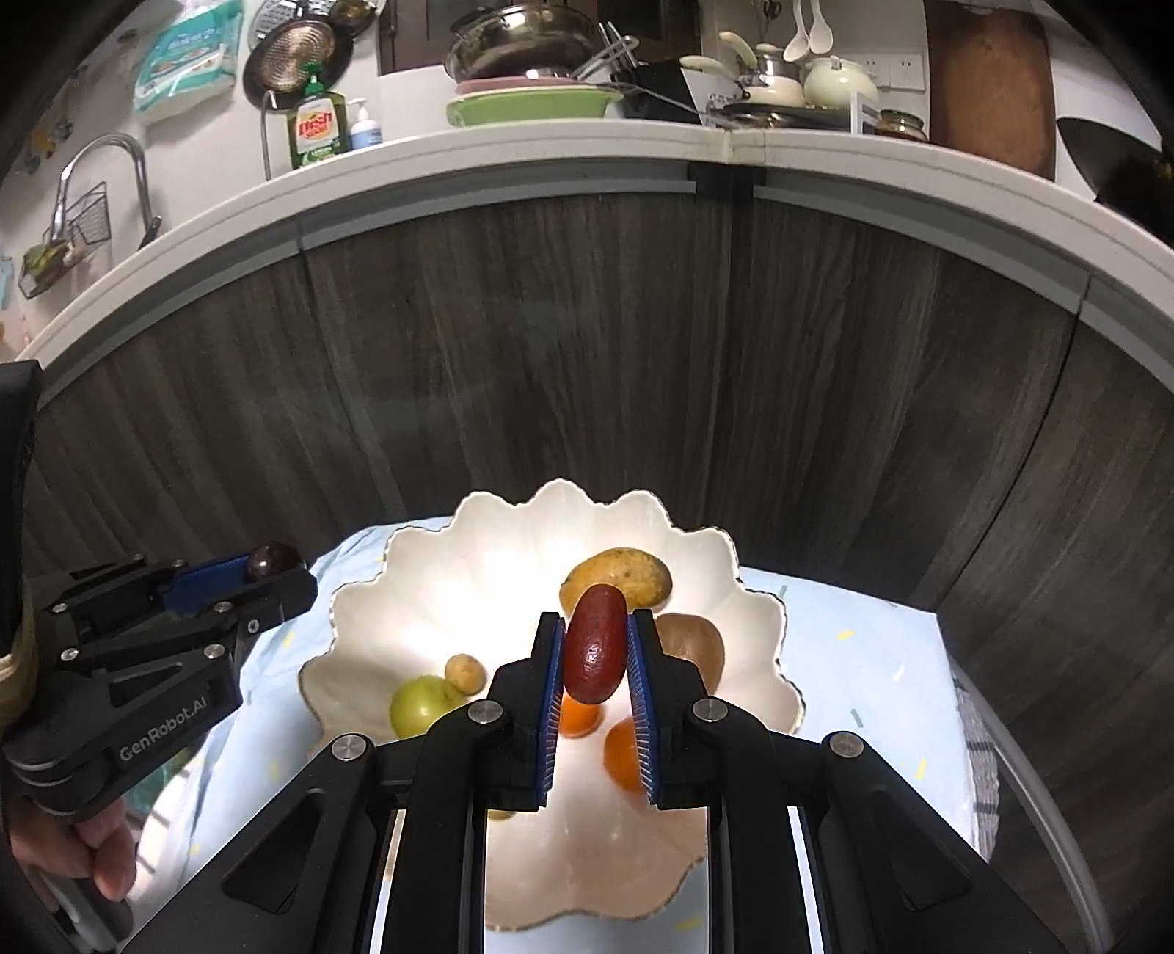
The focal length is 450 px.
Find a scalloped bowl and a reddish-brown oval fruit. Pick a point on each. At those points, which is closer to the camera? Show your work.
Scalloped bowl: at (470, 584), depth ~ 32.1 cm
Reddish-brown oval fruit: at (593, 650), depth ~ 10.8 cm
Comparison: 10.8 < 32.1
Closer to the camera: reddish-brown oval fruit
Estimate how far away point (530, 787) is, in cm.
6.0
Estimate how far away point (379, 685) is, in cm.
25.7
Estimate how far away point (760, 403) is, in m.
0.50
